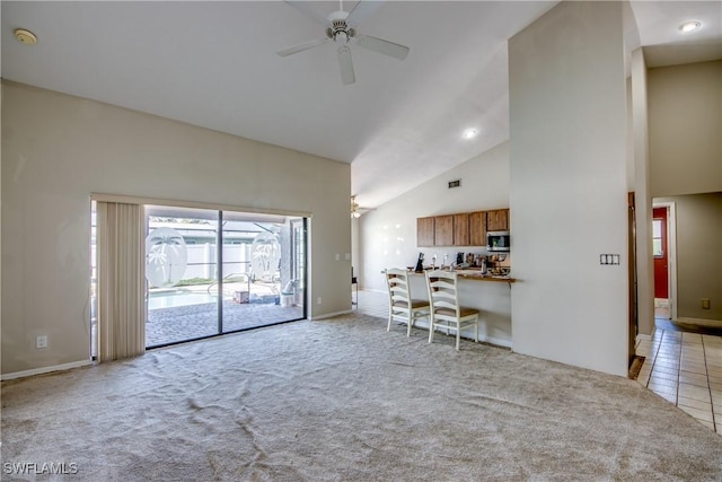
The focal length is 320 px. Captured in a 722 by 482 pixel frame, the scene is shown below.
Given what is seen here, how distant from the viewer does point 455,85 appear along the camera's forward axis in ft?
16.0

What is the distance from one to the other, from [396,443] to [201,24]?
396cm

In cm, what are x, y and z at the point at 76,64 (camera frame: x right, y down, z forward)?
(-288, -178, 324)

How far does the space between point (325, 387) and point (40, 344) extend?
10.3 ft

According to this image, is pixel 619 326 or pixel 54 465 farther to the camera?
pixel 619 326

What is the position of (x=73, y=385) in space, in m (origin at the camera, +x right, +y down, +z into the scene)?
(-2.79, 1.40, 3.12)

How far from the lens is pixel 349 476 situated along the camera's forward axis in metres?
1.84

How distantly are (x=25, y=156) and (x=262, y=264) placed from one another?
3.20 m

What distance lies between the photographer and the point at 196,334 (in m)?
4.75

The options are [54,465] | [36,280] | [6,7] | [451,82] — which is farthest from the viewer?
[451,82]

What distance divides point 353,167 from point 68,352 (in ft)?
17.9

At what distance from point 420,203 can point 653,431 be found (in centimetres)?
724

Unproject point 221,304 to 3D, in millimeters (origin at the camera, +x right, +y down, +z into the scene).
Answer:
(-2096, 950, 4820)

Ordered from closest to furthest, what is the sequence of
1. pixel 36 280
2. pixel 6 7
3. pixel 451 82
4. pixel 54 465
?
pixel 54 465
pixel 6 7
pixel 36 280
pixel 451 82

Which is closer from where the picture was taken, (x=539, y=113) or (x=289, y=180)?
(x=539, y=113)

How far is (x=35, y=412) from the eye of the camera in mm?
2590

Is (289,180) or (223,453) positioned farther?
(289,180)

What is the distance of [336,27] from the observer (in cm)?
253

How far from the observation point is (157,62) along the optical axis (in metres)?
3.39

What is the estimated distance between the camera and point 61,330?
3535 mm

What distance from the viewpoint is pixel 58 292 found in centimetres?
352

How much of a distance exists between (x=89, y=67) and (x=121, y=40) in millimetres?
568

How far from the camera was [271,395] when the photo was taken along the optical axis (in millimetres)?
2875
